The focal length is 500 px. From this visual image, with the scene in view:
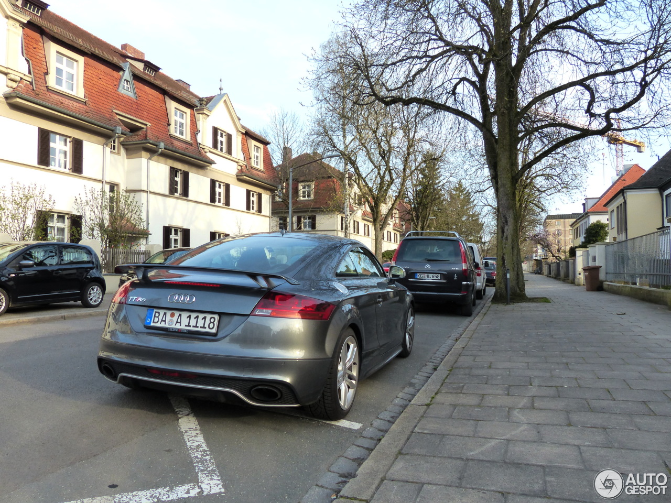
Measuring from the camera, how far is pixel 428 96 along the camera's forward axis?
1468 centimetres

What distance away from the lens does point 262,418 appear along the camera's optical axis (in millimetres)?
4121

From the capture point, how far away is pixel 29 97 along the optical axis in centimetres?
1825

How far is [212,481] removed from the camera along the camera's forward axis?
294 cm

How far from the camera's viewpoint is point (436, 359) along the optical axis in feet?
22.7

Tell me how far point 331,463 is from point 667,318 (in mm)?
10014

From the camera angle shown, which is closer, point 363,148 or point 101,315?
point 101,315

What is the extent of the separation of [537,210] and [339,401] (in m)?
43.9

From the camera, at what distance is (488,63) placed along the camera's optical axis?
583 inches

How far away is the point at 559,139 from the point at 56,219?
64.0 ft

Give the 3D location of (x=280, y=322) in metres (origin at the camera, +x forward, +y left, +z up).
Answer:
(3.56, 0.39, -0.50)

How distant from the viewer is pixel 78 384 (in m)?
4.93

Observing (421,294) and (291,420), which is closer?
(291,420)

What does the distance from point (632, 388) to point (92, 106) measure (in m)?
22.9

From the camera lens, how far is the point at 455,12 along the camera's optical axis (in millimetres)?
12820

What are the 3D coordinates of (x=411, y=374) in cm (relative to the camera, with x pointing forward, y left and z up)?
(601, -90, -147)

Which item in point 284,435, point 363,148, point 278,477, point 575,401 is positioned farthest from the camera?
point 363,148

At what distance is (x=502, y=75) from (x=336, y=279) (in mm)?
11590

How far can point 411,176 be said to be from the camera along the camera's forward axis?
3466cm

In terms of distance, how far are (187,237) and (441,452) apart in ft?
86.5

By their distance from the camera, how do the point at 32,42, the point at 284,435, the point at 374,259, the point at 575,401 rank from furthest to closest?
the point at 32,42, the point at 374,259, the point at 575,401, the point at 284,435

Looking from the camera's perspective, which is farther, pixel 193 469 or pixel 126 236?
pixel 126 236

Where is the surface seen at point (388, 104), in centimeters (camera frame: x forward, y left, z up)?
(1482, -156, 432)
